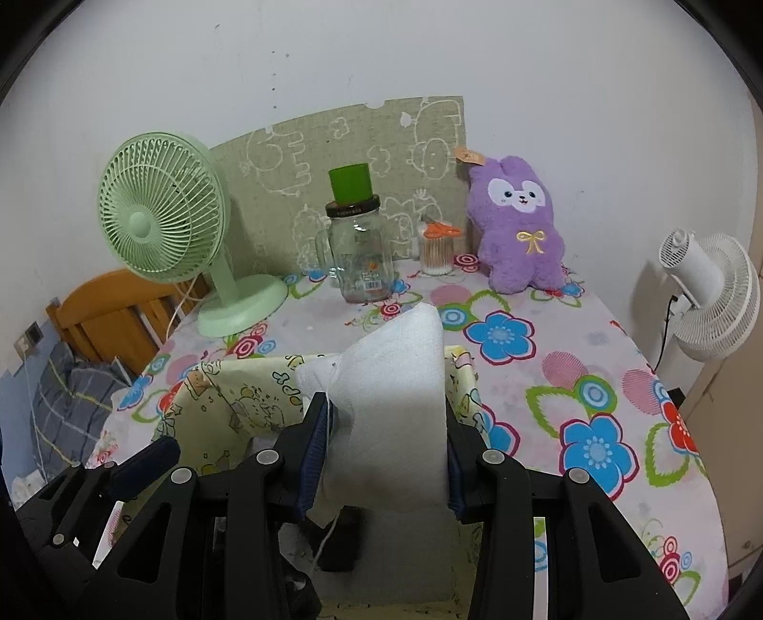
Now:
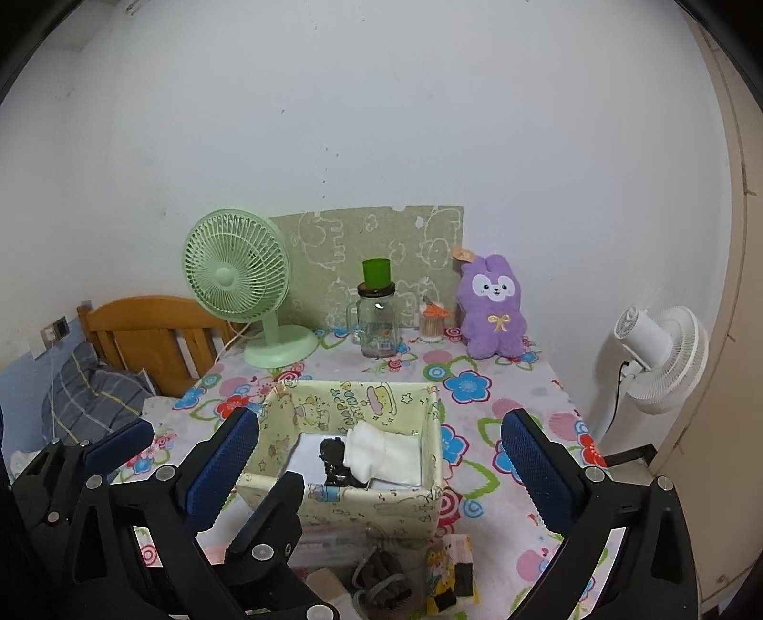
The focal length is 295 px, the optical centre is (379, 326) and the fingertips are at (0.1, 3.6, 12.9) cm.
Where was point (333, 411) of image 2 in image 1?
[286, 407]
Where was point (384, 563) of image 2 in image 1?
out of view
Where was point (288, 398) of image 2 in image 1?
[214, 392]
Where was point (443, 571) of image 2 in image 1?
out of view
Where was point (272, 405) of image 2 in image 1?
[183, 410]
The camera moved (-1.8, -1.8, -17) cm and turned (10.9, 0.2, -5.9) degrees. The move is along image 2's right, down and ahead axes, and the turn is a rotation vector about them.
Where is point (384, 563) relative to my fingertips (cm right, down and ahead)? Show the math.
Match in image 1: out of view, so can't triangulate
Depth by eye: about 19.9 cm
Right of the camera: about 0.4 cm
Down from the camera: about 21.0 cm
Offset = (right, down, depth) - fingertips = (0.4, 21.0, 19.9) - (0.1, 3.6, 12.9) = (0.3, 17.4, 7.0) cm
Between the fingers? no
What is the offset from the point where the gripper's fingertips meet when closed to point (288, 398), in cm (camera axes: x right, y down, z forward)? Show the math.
Match in image 1: (214, 392)
Lens distortion: too large to triangulate
Depth by eye: about 35.4 cm
Right of the camera: about -11.6 cm
Down from the camera: about 9.1 cm
Offset = (right, down, depth) - fingertips = (-11.6, 9.1, 35.4) - (0.1, 3.6, 12.9) = (-11.7, 5.5, 22.5) cm
Between the fingers? no
